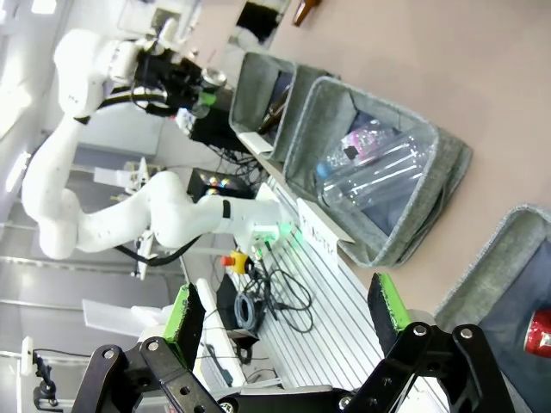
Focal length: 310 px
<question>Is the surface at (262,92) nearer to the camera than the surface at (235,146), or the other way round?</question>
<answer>The surface at (262,92) is closer.</answer>
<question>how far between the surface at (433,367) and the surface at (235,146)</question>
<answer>Straight line: 187.0 centimetres.</answer>
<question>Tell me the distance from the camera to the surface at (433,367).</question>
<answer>It's about 9.6 centimetres away.</answer>
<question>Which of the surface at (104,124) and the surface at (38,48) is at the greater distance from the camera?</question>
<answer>The surface at (104,124) is further.</answer>
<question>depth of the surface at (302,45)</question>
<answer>About 75.9 centimetres.</answer>
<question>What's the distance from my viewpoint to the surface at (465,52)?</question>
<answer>38.6 centimetres or so.</answer>
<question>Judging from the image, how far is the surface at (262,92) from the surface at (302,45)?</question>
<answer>My estimate is 17.9 centimetres.</answer>
